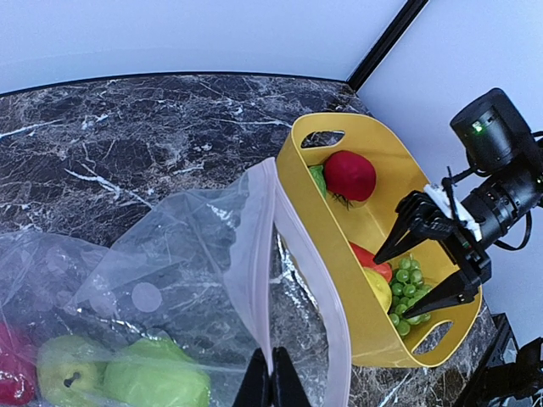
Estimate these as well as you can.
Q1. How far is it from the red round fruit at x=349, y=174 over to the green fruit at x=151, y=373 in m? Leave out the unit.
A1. 0.343

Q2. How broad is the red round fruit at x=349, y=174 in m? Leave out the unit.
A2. 0.084

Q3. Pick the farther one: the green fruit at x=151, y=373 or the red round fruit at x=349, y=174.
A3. red round fruit

